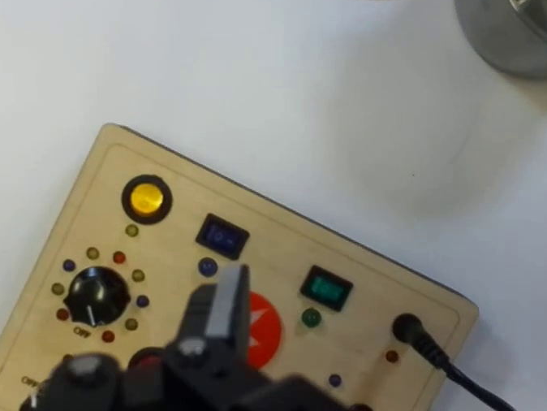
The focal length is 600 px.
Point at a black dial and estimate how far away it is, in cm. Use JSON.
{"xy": [97, 295], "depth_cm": 26.3}
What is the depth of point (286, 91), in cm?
29.5
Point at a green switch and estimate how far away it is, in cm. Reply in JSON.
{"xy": [325, 287], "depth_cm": 27.3}
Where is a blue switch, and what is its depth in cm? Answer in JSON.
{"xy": [223, 236], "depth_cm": 27.1}
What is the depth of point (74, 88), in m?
0.294
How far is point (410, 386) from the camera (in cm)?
27.7
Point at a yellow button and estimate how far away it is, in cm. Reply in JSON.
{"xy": [148, 200], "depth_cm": 26.9}
